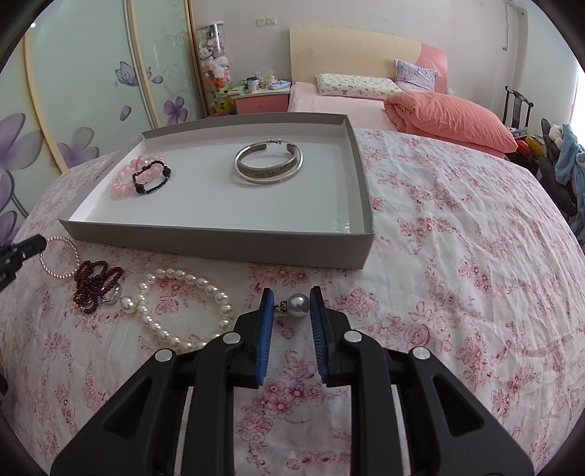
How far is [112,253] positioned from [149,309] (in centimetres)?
8.8

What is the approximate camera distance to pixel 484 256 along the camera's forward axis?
0.469 ft

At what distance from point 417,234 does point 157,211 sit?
24.1cm

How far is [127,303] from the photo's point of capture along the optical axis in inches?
4.83

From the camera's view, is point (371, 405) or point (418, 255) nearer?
point (371, 405)

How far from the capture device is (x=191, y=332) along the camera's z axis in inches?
4.78

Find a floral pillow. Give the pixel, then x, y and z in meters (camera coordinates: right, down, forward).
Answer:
(357, 86), at (0.477, -1.107, 1.337)

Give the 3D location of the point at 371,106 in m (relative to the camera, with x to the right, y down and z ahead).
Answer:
(0.522, -0.857, 1.234)

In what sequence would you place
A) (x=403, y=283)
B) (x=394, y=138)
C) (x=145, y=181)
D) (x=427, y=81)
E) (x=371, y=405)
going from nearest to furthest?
(x=371, y=405) → (x=403, y=283) → (x=145, y=181) → (x=394, y=138) → (x=427, y=81)

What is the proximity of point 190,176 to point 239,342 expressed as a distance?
0.708 ft

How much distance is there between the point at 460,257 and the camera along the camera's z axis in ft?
0.47

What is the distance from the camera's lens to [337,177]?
21.4 cm

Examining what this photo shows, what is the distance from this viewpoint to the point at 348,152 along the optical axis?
0.23m

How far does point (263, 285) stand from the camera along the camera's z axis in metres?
0.14

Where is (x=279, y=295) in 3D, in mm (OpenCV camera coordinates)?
(-8, 36, 137)

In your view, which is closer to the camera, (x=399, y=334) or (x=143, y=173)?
(x=399, y=334)

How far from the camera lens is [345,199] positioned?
190 mm

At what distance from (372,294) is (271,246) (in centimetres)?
7.0

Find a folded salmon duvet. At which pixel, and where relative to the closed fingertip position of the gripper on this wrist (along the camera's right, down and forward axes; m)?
(453, 117), offset (0.755, -0.596, 0.608)

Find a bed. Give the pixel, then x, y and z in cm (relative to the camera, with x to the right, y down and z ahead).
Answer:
[351,110], at (36.1, -77.0, 117.9)
